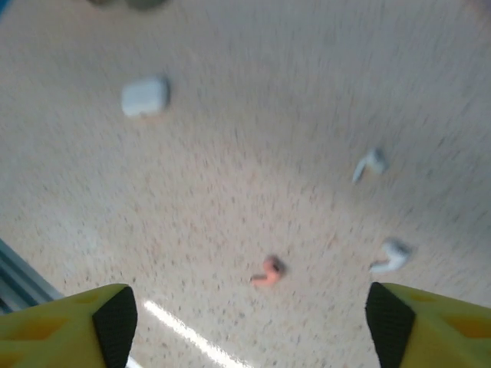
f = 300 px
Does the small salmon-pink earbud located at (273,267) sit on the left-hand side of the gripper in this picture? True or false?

False.

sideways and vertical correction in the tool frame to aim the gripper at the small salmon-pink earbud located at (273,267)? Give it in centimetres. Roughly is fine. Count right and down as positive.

[2, 11]

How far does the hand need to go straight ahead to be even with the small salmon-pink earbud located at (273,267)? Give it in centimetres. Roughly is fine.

14

